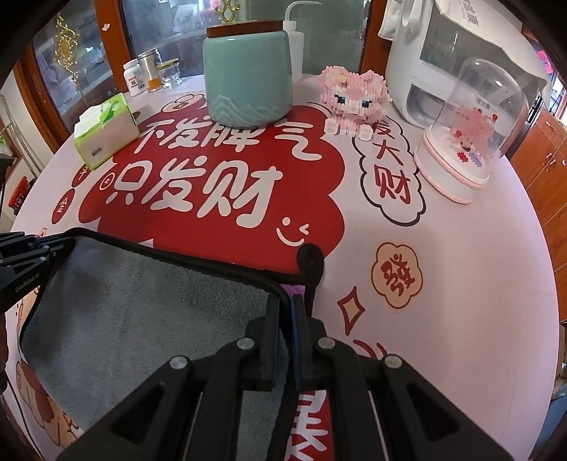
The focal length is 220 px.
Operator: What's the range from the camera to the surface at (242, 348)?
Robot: 72 mm
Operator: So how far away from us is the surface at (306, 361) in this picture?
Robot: 69 mm
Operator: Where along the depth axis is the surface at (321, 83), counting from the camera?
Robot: 201 mm
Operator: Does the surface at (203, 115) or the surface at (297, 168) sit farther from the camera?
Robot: the surface at (203, 115)
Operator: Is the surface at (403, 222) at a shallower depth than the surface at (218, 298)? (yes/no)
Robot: no
